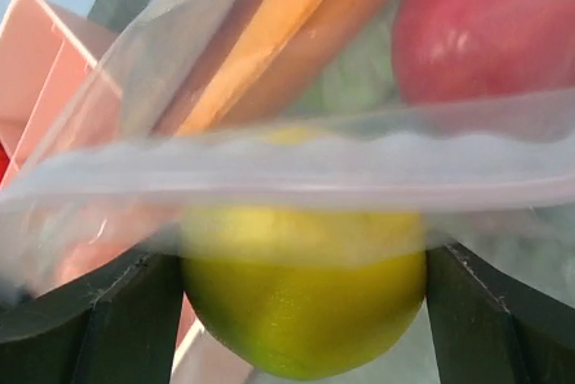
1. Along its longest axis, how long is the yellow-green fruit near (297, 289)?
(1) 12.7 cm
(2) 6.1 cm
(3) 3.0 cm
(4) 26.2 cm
(2)
